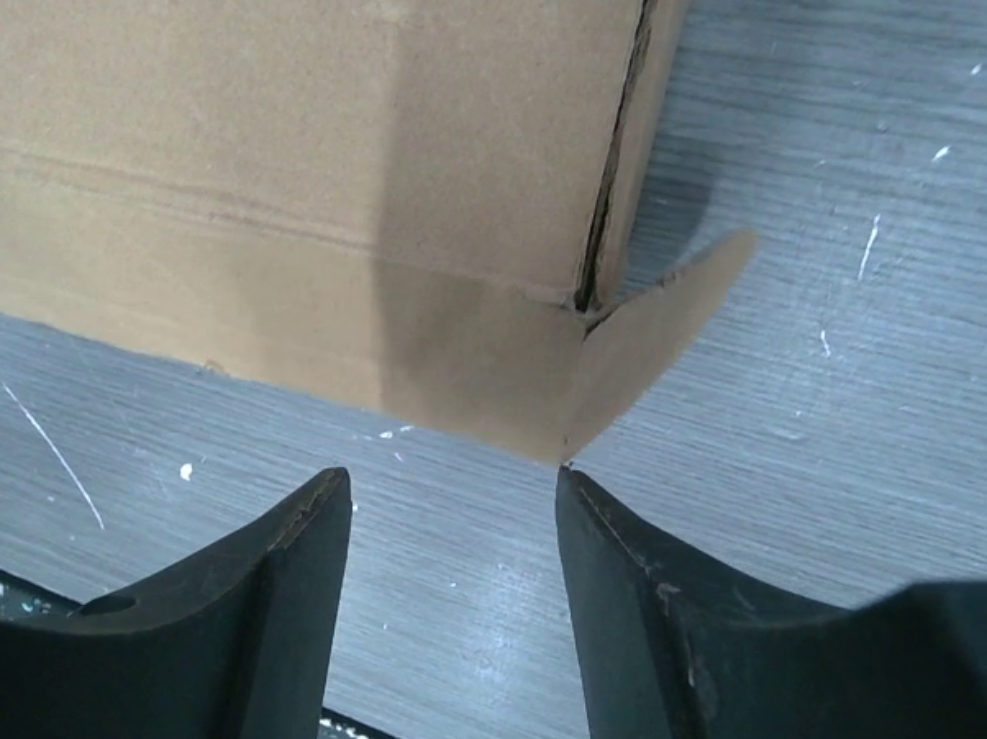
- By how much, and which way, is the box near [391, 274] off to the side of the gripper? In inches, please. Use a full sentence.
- Taken left-right from the claw, the box near [391, 274] is located 0.5 in to the left.
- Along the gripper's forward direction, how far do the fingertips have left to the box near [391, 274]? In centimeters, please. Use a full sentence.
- The remaining forward travel before the fingers are even with the box near [391, 274] is 2.6 cm.
